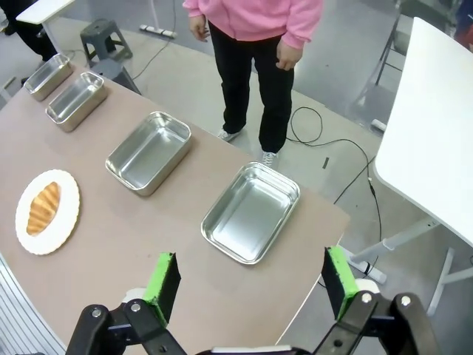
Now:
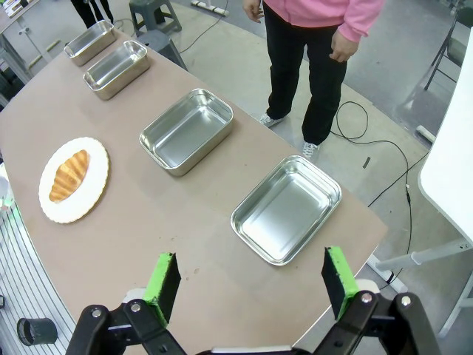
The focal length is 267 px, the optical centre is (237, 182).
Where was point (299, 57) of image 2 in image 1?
[248, 70]
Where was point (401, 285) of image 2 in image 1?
[379, 273]
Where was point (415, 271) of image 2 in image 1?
[390, 257]
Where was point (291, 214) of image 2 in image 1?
[256, 217]
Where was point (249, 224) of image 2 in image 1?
[219, 231]
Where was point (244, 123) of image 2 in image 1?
[201, 139]
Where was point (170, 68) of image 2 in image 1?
[127, 95]
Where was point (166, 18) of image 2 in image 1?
[117, 46]
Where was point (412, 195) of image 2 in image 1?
[375, 187]
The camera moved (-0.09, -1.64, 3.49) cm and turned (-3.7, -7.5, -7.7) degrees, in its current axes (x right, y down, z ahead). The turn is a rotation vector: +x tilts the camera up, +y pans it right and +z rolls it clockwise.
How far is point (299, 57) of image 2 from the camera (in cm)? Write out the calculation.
In image 1: (248, 70)
Lens distortion: too large to triangulate
Estimated depth: about 111.7 cm
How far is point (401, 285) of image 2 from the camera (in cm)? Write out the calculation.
In image 1: (379, 273)
Lens distortion: too large to triangulate
Estimated depth: about 115.0 cm
